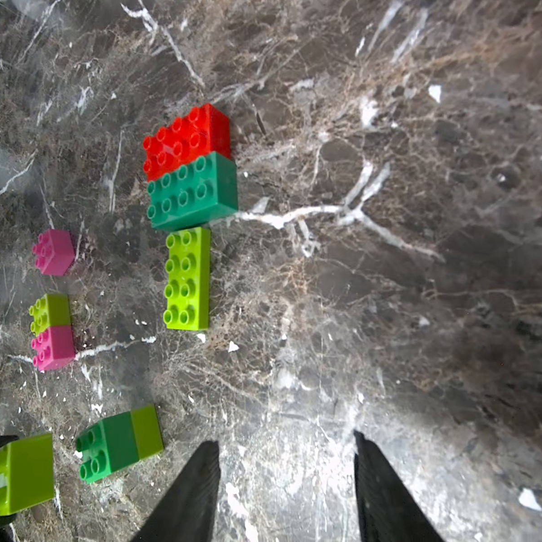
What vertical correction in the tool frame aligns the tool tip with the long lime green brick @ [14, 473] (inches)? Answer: down 2.5 in
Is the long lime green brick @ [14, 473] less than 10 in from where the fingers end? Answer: yes
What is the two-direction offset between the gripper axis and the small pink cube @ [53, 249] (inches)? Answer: left 9.0 in; down 0.8 in
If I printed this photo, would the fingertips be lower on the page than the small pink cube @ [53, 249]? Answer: yes
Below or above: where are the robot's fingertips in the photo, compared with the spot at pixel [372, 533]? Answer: above
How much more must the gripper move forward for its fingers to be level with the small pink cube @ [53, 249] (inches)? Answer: roughly 8.4 in
